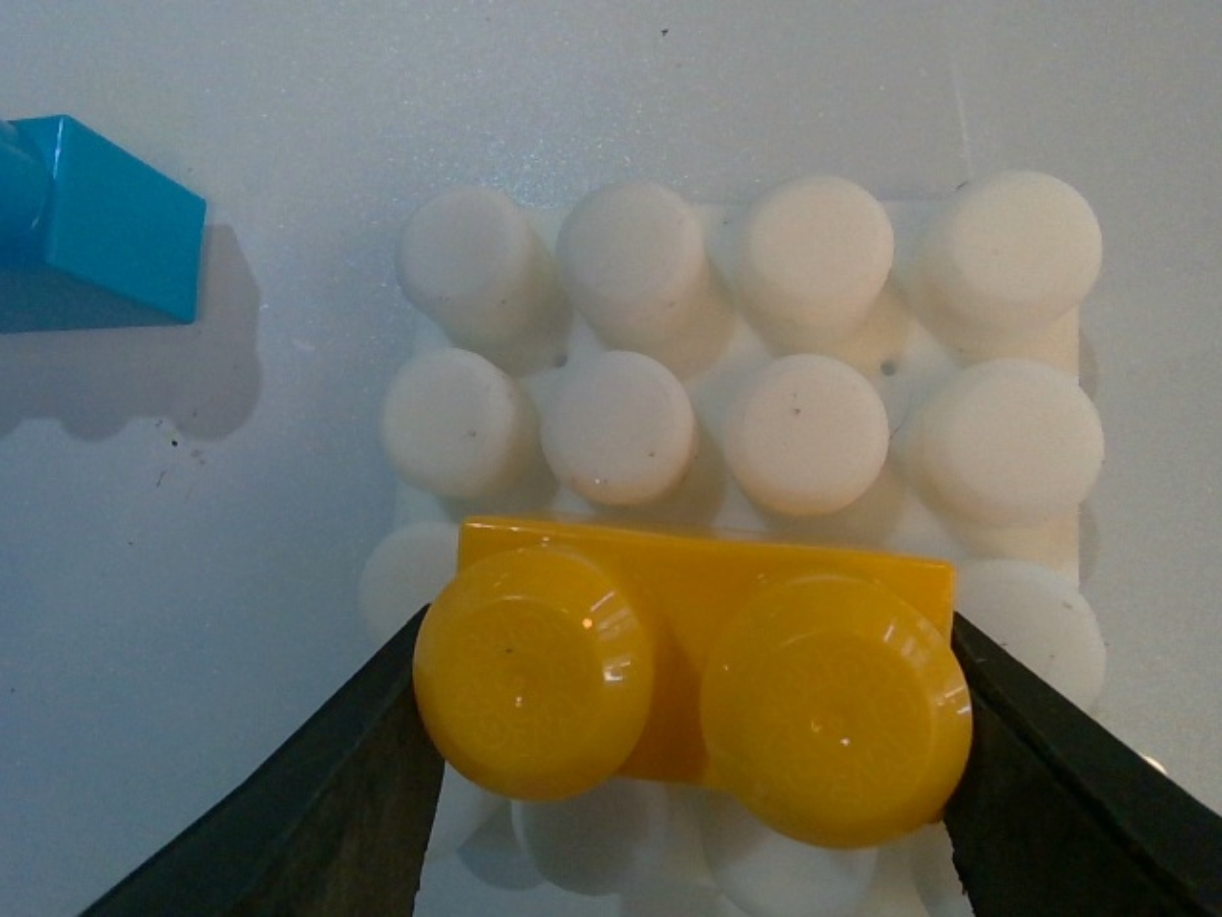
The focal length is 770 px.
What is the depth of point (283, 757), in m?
0.071
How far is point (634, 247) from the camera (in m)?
0.132
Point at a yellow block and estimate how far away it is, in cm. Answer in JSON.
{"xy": [787, 677], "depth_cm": 7.1}
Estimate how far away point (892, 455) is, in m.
0.129
